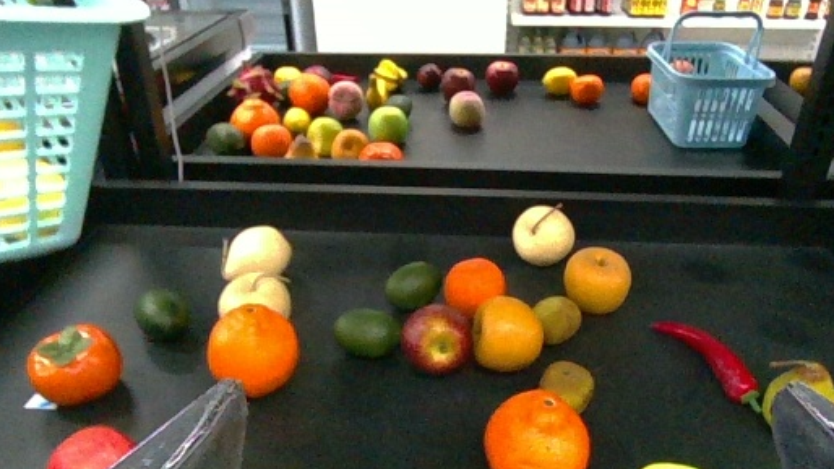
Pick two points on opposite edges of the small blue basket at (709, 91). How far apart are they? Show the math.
Actual size ≈ 28.6 cm
Edge pixels: (651, 80), (774, 80)
Size in pixels = 774 − 651 = 123 px
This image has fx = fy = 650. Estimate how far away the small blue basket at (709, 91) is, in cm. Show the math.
Distance = focal length × actual size ÷ size in pixels = 650 × 28.6 ÷ 123 = 151.1 cm
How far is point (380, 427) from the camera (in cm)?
67.9
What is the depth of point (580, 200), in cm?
101.8
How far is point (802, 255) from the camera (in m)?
0.99
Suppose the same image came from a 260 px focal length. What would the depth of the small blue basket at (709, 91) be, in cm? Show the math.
Distance = focal length × actual size ÷ size in pixels = 260 × 28.6 ÷ 123 = 60.5 cm
